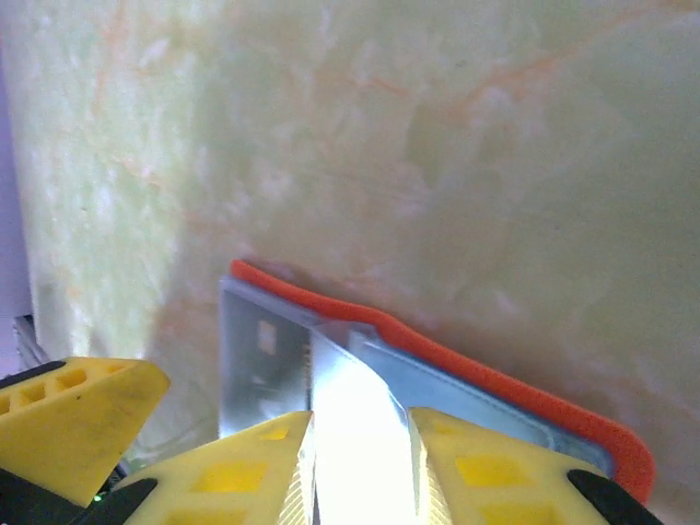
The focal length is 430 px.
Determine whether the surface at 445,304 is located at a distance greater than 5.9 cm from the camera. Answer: Yep.
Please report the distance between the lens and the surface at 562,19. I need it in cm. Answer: Roughly 8.4 cm.
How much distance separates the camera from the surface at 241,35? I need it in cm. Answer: The surface at 241,35 sits about 15.1 cm away.
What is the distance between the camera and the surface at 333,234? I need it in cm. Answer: Around 13.5 cm.
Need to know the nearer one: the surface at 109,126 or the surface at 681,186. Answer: That's the surface at 681,186.
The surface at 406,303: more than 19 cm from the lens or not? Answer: Nope.
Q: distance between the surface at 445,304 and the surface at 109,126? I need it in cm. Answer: About 22.5 cm apart.
